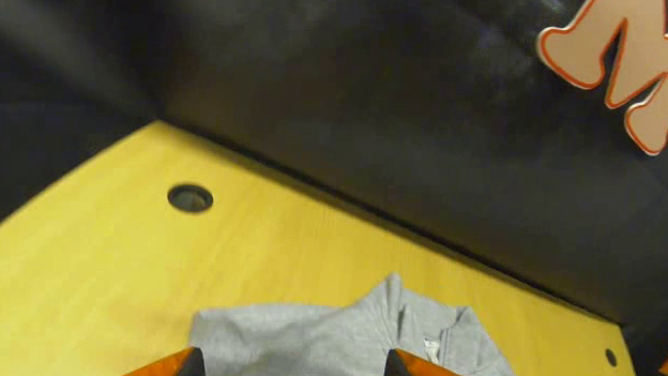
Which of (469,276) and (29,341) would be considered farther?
(469,276)

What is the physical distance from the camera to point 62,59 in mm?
278

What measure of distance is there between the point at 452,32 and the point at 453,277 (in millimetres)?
345

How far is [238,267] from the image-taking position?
0.310 m

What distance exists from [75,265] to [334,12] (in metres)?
0.338

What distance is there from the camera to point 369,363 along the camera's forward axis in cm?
26.2

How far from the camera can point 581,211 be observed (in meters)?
0.370

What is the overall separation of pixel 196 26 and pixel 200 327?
315 mm

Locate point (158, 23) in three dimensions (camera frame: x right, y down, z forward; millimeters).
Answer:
(-172, -198, 281)

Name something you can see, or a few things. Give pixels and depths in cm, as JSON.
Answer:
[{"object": "yellow wooden table", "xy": [88, 275], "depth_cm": 22.5}, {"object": "black cloth wall", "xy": [366, 93], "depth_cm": 32.3}]

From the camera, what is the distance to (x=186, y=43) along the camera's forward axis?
29.9cm

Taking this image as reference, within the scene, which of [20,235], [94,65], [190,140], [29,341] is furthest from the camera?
[190,140]

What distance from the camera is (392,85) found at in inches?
12.25

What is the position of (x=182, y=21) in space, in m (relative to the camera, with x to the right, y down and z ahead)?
(-0.145, -0.193, 0.282)

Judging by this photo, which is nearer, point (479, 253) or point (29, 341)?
point (29, 341)

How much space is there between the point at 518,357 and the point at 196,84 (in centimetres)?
54.4

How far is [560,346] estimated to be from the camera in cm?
40.3

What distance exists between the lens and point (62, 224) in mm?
251
